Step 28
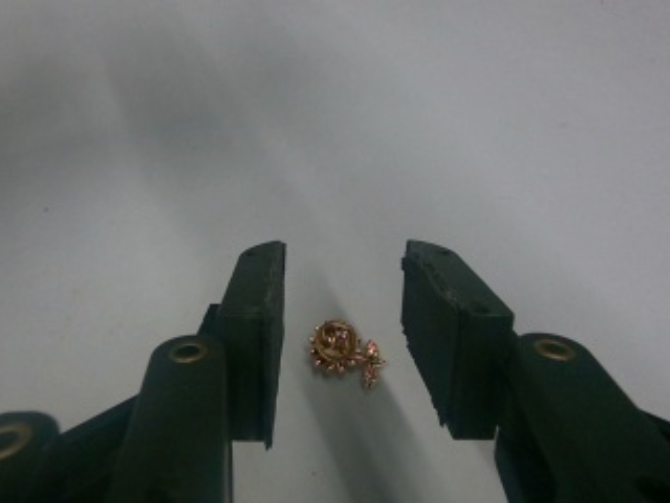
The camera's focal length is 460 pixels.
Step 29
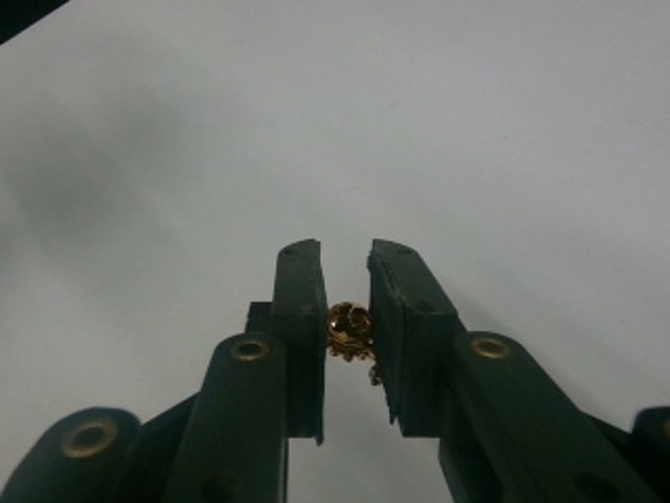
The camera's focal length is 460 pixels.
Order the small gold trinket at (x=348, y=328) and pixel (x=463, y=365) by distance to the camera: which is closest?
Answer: pixel (x=463, y=365)
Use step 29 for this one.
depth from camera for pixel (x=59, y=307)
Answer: approx. 16.7 cm
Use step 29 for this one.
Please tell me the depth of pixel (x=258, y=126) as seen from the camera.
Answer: approx. 19.8 cm
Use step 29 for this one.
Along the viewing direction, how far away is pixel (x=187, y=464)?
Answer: approx. 4.7 cm
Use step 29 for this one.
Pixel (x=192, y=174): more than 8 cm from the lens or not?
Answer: yes
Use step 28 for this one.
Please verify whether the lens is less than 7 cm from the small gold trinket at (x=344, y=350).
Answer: no
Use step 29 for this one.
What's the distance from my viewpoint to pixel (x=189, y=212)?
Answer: approx. 18.0 cm
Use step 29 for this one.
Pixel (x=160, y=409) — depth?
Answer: approx. 13.9 cm
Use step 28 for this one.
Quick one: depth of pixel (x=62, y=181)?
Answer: approx. 16.9 cm
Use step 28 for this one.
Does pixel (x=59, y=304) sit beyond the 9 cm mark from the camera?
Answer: yes
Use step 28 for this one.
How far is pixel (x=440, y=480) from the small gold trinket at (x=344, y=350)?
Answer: approx. 4.0 cm
